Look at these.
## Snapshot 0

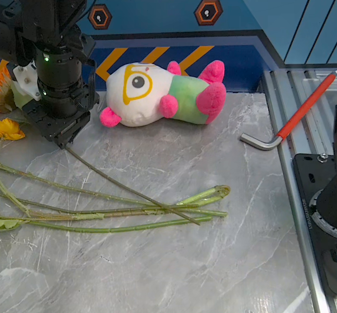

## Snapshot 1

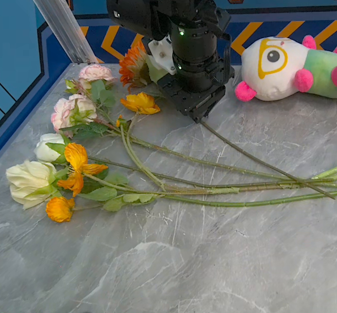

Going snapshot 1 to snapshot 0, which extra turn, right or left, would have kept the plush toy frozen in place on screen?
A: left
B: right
A: left
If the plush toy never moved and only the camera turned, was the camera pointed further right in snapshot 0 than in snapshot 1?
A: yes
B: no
A: yes
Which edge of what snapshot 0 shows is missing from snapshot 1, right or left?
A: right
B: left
A: right
